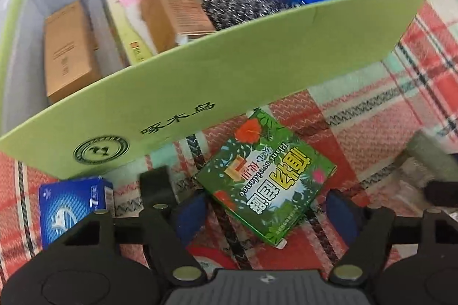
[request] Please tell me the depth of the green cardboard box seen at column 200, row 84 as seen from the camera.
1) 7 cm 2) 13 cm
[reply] 2
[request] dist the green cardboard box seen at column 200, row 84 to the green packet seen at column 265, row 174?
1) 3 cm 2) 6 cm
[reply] 2
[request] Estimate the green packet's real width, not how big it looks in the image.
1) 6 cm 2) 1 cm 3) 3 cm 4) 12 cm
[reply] 1
